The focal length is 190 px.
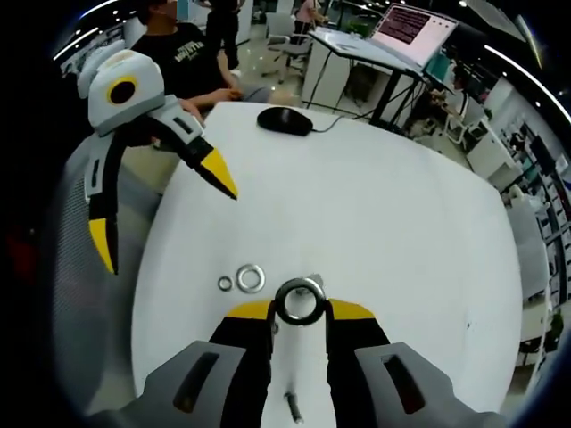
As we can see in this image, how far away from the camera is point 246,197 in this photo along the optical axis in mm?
268

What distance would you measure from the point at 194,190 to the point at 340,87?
1.91 metres

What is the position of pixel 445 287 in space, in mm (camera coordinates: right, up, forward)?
(281, -126, 243)

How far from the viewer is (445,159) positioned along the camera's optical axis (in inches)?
16.58

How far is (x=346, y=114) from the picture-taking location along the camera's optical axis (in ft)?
5.47

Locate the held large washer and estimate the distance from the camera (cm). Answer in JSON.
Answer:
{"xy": [299, 302], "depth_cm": 21.3}

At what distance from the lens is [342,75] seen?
4.625ft

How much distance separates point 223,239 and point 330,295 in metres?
0.15

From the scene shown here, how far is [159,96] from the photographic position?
0.376 feet

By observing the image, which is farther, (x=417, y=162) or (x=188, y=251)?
(x=417, y=162)

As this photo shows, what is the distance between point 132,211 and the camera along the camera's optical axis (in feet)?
0.70

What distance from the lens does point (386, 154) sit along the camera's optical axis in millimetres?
361

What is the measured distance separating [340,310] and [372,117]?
0.82m

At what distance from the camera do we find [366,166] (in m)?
0.33

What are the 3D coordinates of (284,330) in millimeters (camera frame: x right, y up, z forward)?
(-9, -132, 196)

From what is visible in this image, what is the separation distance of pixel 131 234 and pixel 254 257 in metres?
0.20

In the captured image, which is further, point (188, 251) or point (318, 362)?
point (188, 251)

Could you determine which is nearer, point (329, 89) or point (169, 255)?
point (169, 255)
